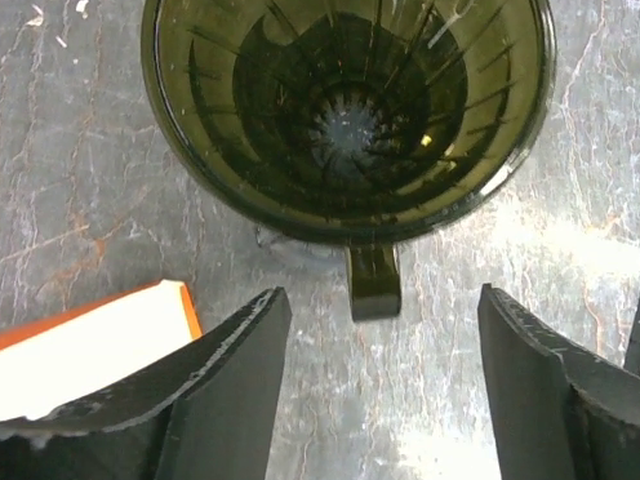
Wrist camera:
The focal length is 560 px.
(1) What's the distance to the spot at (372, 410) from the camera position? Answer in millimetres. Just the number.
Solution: 300
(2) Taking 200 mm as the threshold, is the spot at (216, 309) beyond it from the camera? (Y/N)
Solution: Y
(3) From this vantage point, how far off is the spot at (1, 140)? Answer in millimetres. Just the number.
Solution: 315
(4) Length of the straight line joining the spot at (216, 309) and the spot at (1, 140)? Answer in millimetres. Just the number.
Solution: 144
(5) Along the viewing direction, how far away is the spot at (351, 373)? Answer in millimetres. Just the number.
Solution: 302
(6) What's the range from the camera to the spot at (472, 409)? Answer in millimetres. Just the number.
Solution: 299
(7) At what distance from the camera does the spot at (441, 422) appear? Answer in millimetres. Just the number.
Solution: 299
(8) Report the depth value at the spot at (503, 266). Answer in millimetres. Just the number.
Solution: 306
